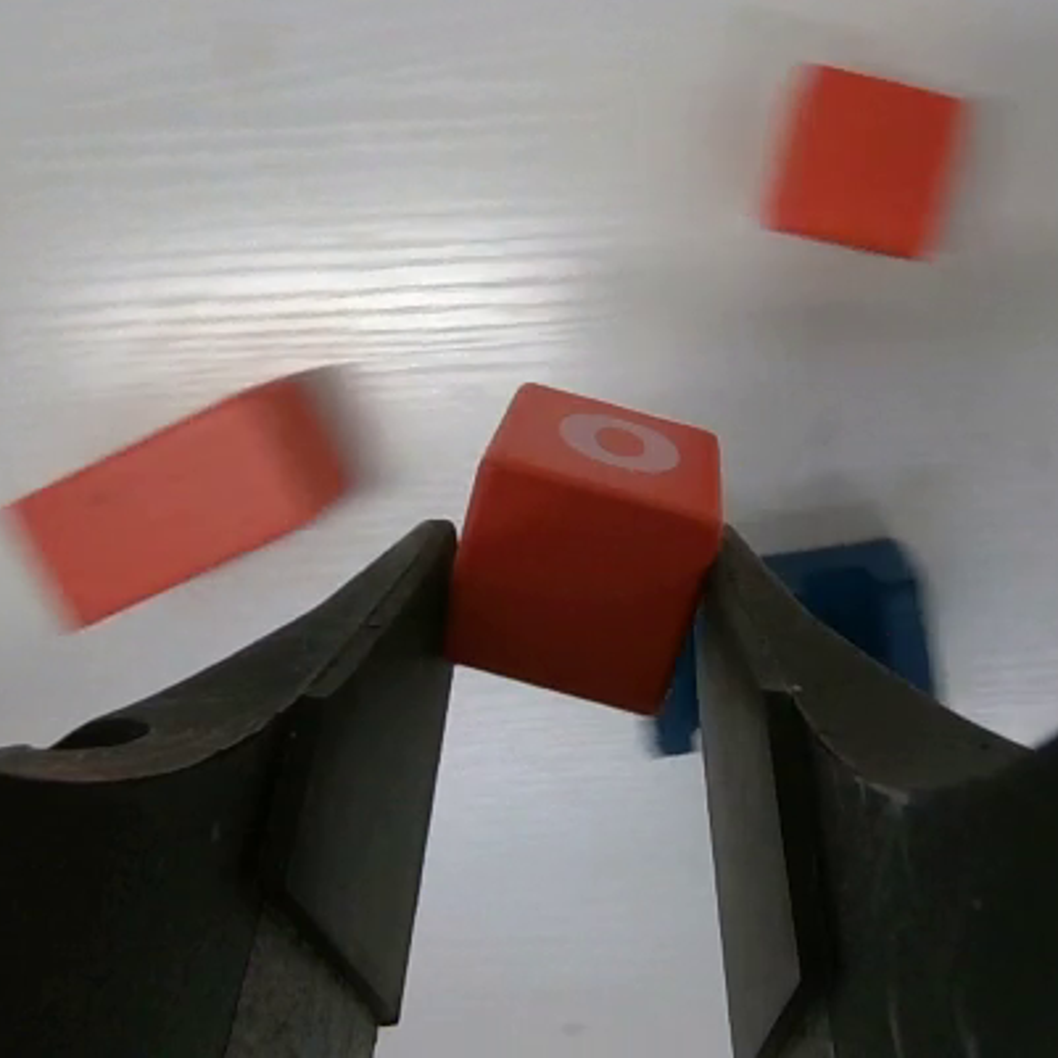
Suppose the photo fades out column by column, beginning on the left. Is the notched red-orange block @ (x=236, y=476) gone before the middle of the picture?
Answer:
yes
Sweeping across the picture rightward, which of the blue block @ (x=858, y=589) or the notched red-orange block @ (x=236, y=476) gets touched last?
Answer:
the blue block
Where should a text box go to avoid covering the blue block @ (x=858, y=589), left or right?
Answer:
left
